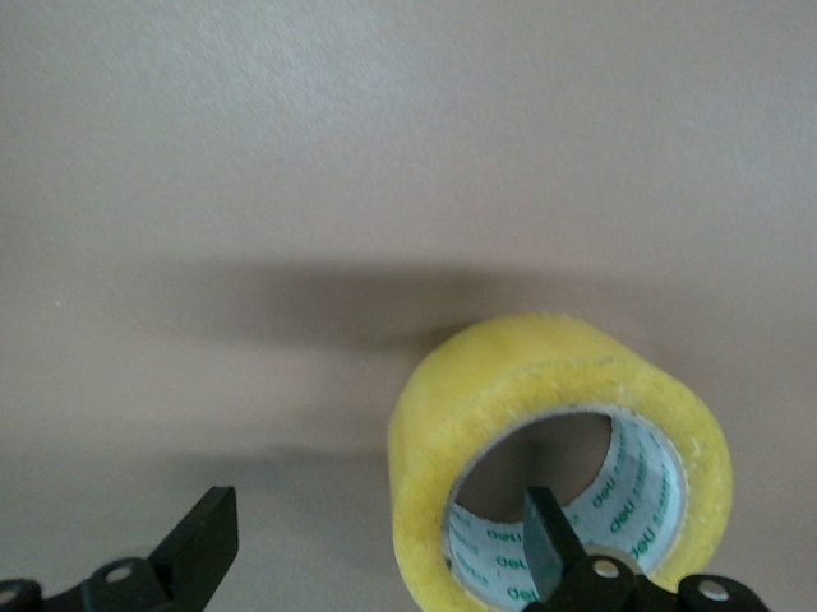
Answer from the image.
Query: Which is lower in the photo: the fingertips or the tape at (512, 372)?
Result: the fingertips
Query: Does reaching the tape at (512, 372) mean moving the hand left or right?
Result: right
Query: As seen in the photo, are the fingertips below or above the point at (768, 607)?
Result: above
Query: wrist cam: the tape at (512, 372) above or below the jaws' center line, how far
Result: up 1.9 inches
